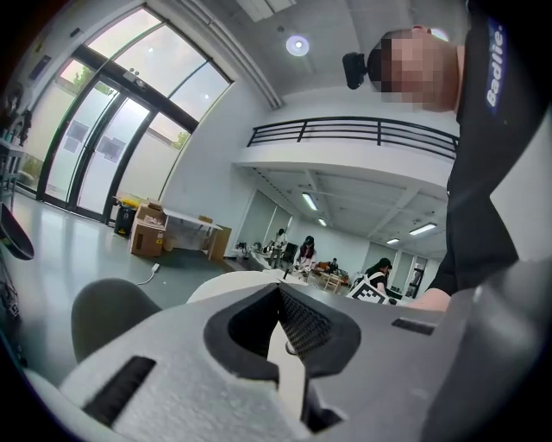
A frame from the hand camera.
* **measured distance the surface at 210,129 to the surface at 373,199 (metres):** 4.0
* **nearest to cam (the surface at 341,290|the surface at 364,268):** surface at 341,290
* **Euclidean distance the surface at 364,268 to the surface at 324,287 (metres):** 2.2
* **the surface at 210,129 depth (from camera) (metres):** 2.4
* **measured depth of the surface at 372,237 (metres):** 4.8
* **viewer distance to the surface at 373,199 (metres):** 2.6
